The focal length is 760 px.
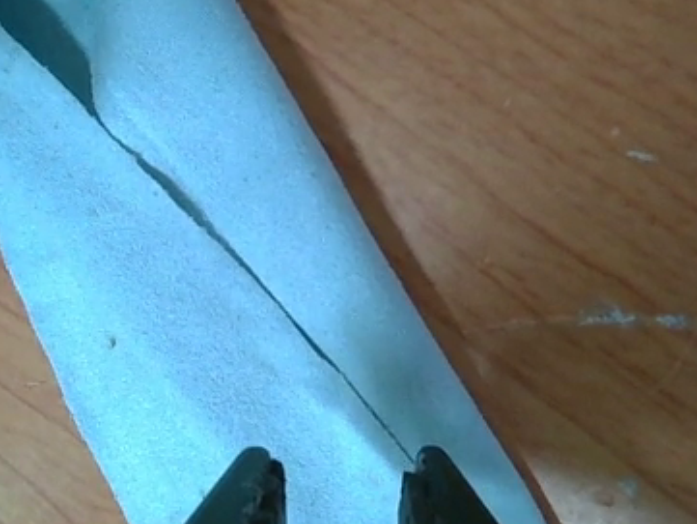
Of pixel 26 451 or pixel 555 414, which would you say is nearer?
pixel 555 414

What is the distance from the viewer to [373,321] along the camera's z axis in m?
0.108

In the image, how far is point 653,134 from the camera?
0.092m

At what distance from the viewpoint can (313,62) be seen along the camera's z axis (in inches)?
4.07

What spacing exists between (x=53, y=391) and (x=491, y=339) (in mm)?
79

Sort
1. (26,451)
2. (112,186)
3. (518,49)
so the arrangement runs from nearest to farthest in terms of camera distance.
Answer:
(518,49) < (112,186) < (26,451)

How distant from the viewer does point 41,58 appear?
4.51 inches

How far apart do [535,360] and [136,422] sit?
6.7cm

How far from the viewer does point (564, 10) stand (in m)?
0.091

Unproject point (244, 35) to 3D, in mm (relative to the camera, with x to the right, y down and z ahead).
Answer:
(-15, -32, 103)

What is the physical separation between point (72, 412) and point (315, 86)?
73 mm

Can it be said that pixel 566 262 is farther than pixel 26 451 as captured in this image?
No

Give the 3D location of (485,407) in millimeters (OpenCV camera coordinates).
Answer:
(19, 20, 108)

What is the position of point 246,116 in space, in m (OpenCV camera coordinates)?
(-0.014, -0.020, 0.105)

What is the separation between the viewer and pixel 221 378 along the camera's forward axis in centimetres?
11.9

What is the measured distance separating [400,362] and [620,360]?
1.16 inches

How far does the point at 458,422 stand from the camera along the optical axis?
0.355 feet

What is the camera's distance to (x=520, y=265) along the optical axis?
0.101m

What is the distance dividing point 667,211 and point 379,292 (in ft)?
0.127

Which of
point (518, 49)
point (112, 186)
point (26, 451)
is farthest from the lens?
point (26, 451)

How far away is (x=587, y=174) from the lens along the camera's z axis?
9.6 cm

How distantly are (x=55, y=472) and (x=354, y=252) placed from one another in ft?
0.247
